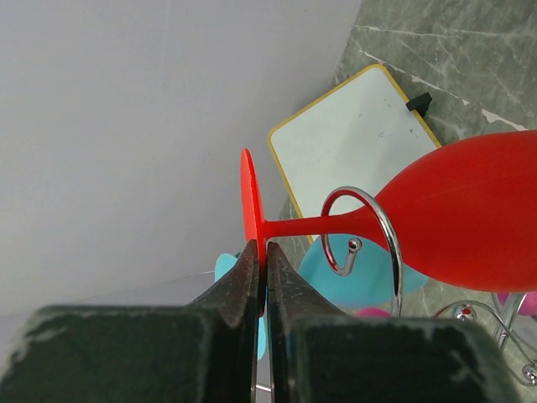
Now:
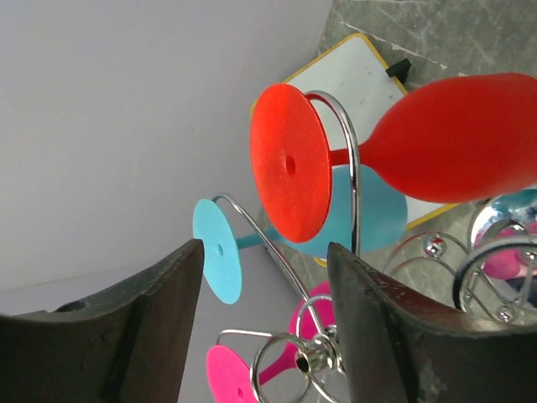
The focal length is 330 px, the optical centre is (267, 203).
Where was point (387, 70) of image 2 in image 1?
[407, 104]
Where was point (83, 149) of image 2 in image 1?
[102, 176]
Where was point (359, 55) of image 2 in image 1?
[378, 87]
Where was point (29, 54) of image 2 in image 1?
[54, 89]
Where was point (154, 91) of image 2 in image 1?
[173, 119]
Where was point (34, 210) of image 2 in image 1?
[53, 235]
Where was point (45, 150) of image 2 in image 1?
[65, 178]
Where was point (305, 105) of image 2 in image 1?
moved
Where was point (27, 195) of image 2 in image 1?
[46, 220]
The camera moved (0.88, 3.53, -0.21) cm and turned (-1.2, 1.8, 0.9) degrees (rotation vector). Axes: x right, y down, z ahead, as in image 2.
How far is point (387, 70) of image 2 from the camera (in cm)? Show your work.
Match in image 1: (407, 104)
Lens distortion: small
Without the rotation = (407, 104) rotated by (1.2, -1.8, -0.9) degrees = (394, 96)
Shift in y = 96 - 70 = 26 px
Pixels from centre = 96 - 203 = -107 px
Depth = (focal length · move down - pixels from centre · move ahead) / shift = (330 · 3.53 - (-107) · (-0.21)) / 26 = (1164.9 - 22.47) / 26 = 1142.43 / 26 = 43.9 cm
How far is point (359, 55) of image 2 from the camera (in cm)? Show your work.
Match in image 1: (378, 87)
Lens distortion: small
Without the rotation = (378, 87) rotated by (1.2, -1.8, -0.9) degrees = (365, 79)
Shift in y = 79 - 55 = 24 px
Pixels from centre = 79 - 203 = -124 px
Depth = (focal length · move down - pixels from centre · move ahead) / shift = (330 · 3.53 - (-124) · (-0.21)) / 24 = (1164.9 - 26.04) / 24 = 1138.86 / 24 = 47.5 cm
